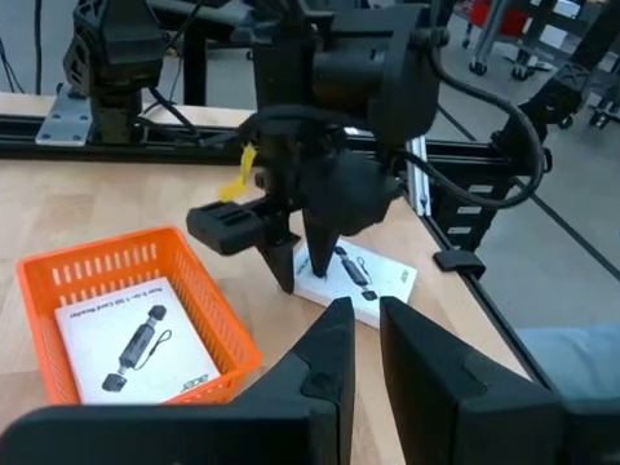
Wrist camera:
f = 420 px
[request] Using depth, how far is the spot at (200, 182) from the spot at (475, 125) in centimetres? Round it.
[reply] 311 cm
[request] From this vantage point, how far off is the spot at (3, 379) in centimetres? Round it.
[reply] 28 cm
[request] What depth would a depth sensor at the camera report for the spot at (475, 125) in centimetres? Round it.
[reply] 317 cm
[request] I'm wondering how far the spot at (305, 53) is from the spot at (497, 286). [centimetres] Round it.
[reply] 178 cm
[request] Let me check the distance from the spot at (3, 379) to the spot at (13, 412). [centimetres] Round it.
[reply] 3 cm
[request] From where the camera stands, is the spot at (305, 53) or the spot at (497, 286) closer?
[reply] the spot at (305, 53)
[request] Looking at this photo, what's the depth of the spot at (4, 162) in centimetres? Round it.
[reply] 47 cm
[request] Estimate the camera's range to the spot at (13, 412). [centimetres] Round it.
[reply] 27 cm
